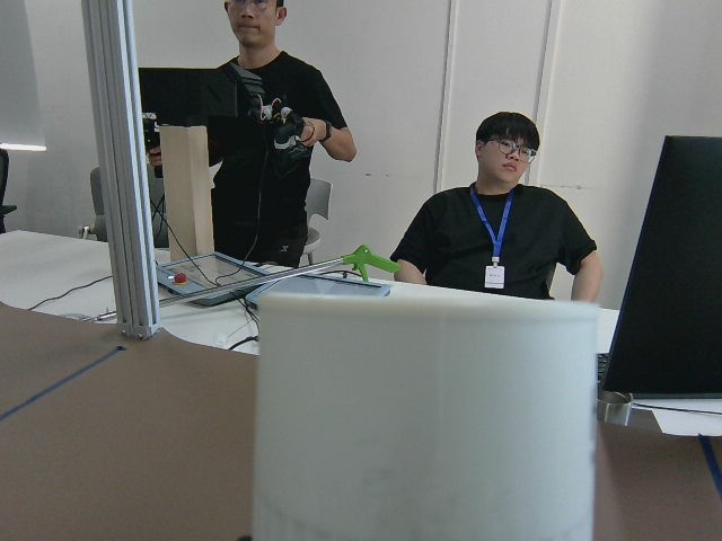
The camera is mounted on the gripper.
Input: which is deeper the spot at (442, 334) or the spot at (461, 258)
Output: spot at (461, 258)
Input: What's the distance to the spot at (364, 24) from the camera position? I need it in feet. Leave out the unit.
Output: 8
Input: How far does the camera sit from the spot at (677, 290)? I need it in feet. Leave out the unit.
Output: 2
